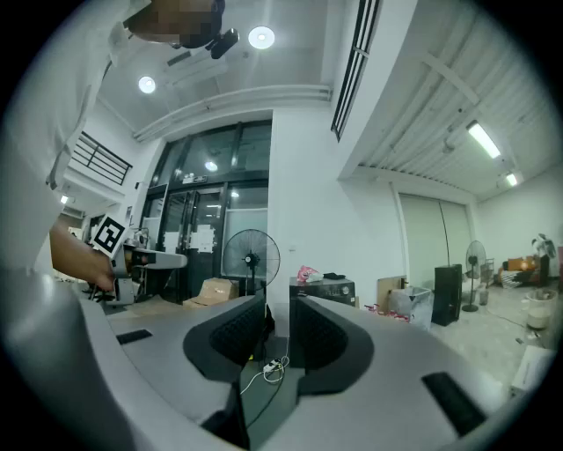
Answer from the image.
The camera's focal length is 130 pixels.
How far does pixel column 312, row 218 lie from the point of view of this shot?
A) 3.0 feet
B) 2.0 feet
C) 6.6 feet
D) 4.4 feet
C)
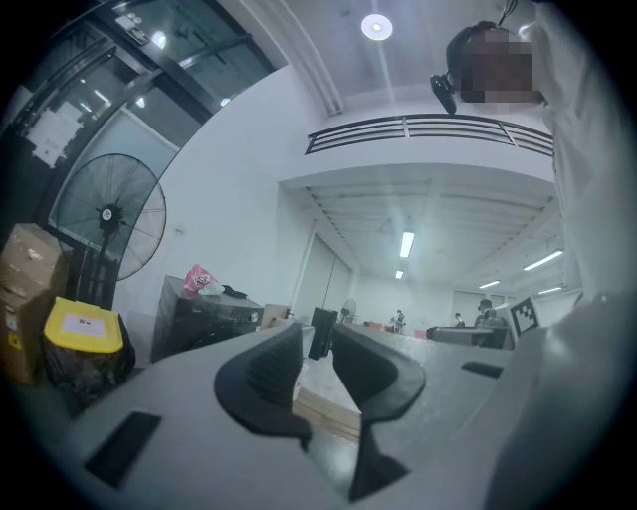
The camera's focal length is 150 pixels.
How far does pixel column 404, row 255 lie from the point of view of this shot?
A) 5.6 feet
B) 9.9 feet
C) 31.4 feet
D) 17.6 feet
B)
